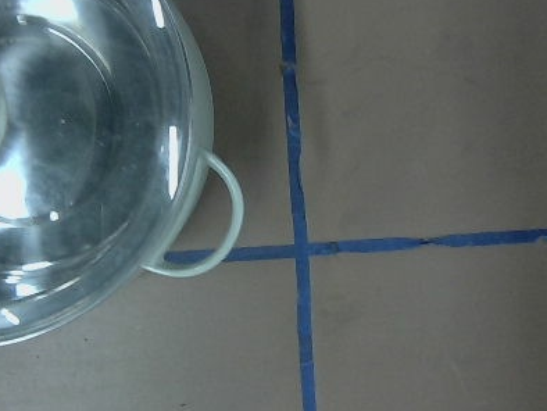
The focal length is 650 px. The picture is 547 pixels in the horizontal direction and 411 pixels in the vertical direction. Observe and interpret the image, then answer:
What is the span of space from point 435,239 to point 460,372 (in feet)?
0.332

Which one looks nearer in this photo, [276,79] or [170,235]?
[170,235]

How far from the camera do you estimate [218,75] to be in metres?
0.459

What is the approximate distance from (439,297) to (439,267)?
0.89 inches

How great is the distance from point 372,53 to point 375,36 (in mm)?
12

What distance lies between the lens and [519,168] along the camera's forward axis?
473 millimetres

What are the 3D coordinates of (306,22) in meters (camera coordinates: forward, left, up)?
(0.459, -0.023, 0.130)

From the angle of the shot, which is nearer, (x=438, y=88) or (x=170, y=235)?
(x=170, y=235)

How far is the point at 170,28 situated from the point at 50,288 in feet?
0.493

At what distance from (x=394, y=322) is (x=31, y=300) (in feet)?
0.856

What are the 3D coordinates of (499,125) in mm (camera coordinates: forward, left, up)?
(470, -162, 58)

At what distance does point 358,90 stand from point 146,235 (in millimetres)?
206

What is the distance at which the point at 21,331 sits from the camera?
1.090 ft

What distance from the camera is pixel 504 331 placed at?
481 millimetres

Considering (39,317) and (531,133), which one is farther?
(531,133)

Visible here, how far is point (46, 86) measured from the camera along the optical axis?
365 millimetres

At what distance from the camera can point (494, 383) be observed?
0.484 meters

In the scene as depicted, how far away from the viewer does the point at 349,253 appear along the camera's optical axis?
47.3 cm

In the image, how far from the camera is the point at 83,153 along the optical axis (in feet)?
1.206

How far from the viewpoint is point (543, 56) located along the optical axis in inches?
18.43

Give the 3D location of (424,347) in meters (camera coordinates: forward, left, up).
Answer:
(0.480, -0.111, -0.105)
